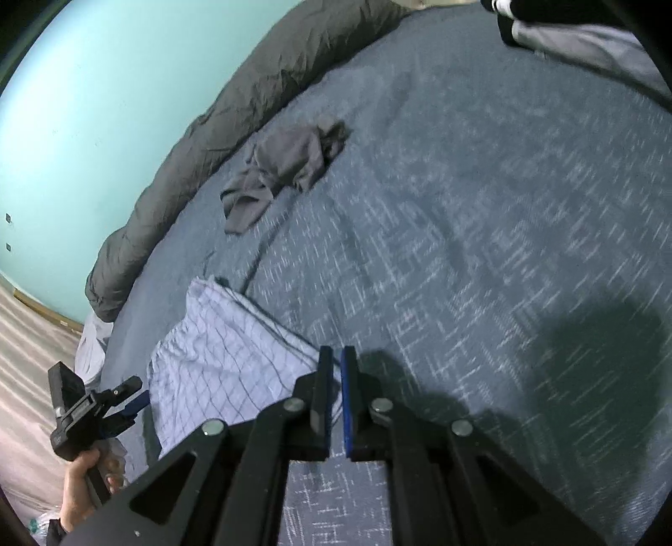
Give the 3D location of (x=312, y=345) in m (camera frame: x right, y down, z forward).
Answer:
(-0.015, 0.038, 0.169)

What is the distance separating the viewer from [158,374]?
0.278 meters

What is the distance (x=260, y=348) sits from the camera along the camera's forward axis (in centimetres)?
19.0

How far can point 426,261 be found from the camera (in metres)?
0.144

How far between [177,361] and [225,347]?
0.098 meters

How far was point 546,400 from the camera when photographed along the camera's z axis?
0.233 ft

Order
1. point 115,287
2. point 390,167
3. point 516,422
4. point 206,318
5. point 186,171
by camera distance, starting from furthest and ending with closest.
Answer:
point 115,287, point 186,171, point 206,318, point 390,167, point 516,422

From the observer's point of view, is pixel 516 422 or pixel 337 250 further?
pixel 337 250

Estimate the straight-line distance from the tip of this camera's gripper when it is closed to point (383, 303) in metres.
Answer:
0.044

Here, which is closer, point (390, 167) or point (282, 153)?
point (390, 167)

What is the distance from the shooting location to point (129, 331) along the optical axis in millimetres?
627

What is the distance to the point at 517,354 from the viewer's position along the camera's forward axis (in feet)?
0.293

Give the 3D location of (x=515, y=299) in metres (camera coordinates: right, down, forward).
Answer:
(0.084, 0.005, 0.100)

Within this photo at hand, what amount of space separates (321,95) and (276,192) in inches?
15.38

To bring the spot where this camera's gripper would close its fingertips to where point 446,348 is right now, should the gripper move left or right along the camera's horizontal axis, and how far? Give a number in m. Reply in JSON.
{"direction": "right", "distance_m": 0.051}

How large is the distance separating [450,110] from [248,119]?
672 millimetres

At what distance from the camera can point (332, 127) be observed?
26.7 cm

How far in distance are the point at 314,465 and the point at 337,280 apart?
0.402ft

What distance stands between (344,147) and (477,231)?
20.3 cm

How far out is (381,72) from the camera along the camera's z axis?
13.88 inches

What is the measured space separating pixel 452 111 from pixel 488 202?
0.426ft

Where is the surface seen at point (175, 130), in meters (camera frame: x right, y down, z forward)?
(-0.677, -0.667, 0.791)

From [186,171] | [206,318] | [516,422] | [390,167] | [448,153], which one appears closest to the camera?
[516,422]

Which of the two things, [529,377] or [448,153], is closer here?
[529,377]

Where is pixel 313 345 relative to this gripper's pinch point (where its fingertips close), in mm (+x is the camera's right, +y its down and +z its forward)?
(-16, 1, 40)

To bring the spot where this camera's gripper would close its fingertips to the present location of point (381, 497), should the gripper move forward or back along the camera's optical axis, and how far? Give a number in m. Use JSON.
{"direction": "back", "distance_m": 0.037}

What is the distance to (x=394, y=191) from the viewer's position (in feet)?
0.611
